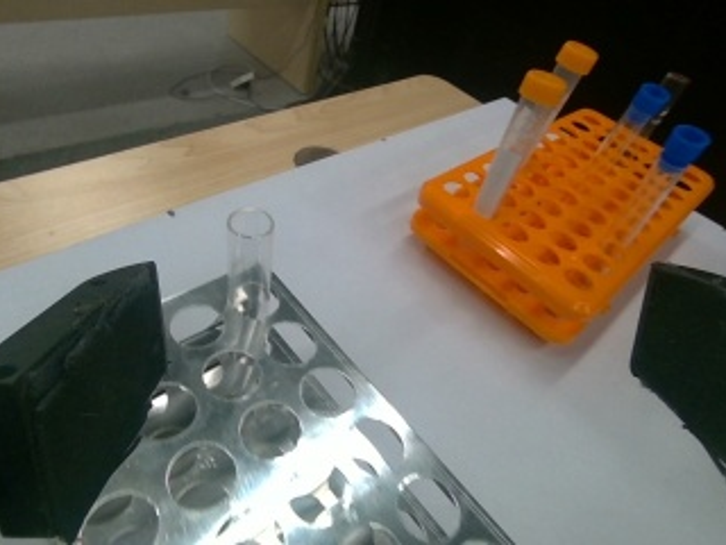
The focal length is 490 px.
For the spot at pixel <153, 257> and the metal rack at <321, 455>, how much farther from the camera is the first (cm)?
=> 13.3 centimeters
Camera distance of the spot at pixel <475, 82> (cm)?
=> 127.6 centimeters
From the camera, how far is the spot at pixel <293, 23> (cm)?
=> 174.8 centimeters
